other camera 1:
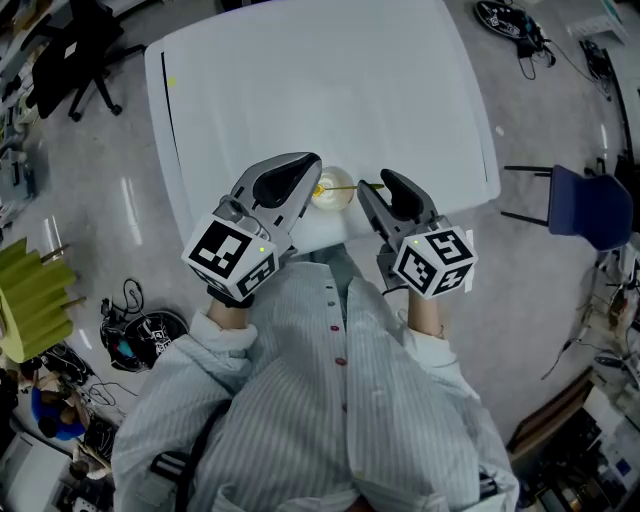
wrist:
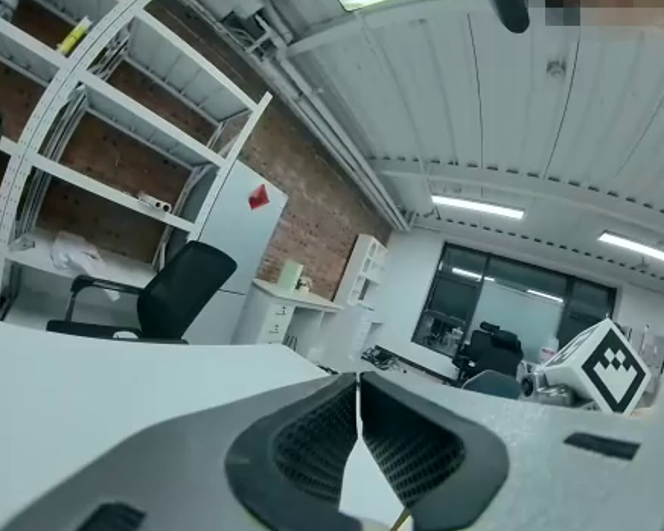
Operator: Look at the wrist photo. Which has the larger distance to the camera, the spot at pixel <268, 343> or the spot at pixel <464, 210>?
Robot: the spot at pixel <464, 210>
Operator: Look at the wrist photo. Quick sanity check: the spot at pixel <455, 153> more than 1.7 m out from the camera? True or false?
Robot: true
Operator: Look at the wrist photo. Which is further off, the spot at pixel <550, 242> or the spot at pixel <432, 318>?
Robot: the spot at pixel <432, 318>
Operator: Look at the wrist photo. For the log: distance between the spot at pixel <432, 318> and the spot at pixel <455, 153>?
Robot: approx. 3.18 m
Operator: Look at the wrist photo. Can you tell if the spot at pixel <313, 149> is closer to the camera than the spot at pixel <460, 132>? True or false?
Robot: false
